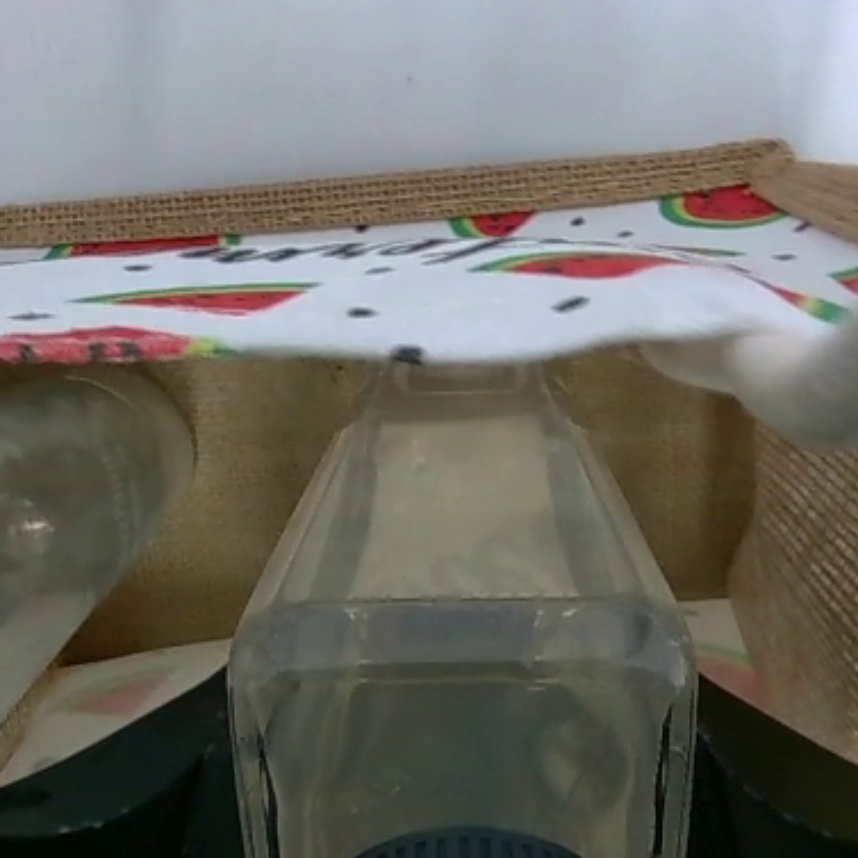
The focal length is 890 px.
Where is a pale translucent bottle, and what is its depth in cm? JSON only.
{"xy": [467, 674], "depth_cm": 8.6}
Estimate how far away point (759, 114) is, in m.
0.22
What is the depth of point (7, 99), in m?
0.22
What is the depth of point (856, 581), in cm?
14.4
